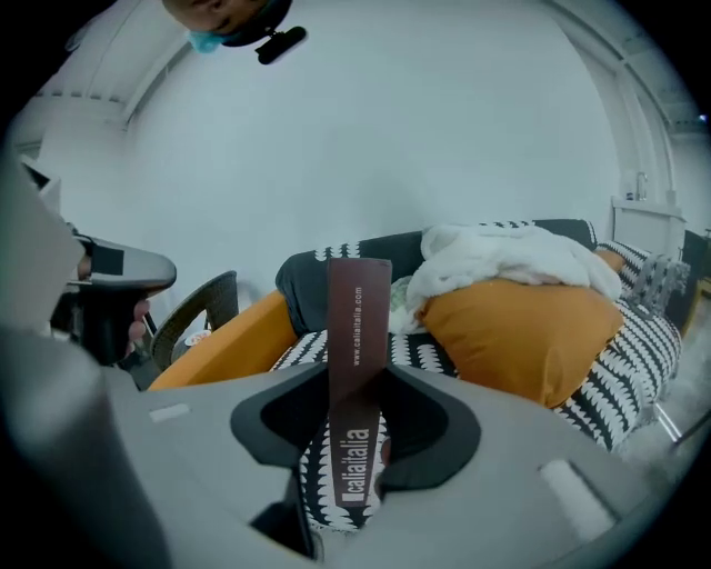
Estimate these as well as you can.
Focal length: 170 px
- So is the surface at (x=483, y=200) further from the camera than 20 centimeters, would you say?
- yes
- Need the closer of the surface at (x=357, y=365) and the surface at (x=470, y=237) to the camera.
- the surface at (x=357, y=365)
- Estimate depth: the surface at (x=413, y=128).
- 48 centimeters
